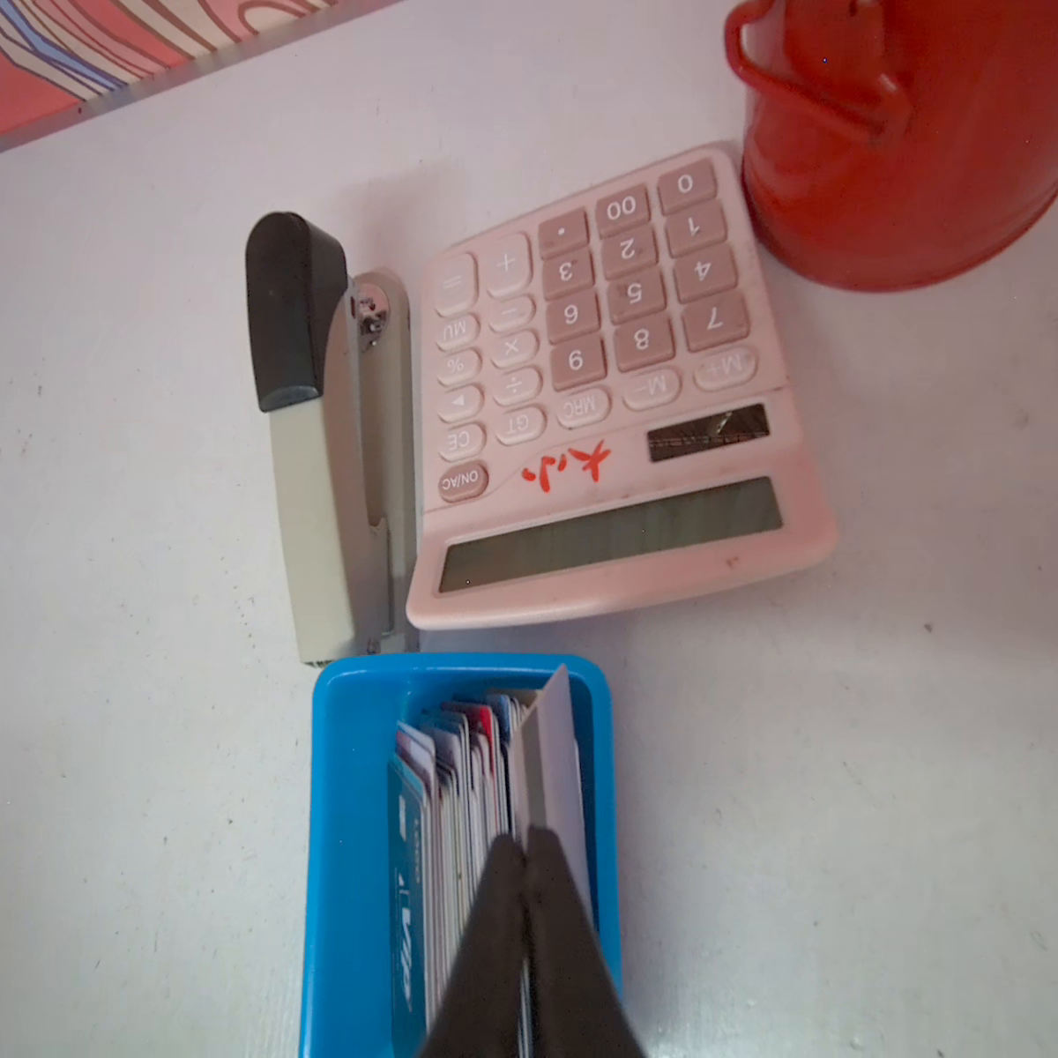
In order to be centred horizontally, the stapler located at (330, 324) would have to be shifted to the right.
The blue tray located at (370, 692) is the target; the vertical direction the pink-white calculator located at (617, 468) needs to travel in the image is down.
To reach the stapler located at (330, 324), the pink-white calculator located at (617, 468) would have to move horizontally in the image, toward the left.
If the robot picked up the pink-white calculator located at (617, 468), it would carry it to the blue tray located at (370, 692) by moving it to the left in the frame.
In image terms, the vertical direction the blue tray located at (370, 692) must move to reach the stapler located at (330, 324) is up.
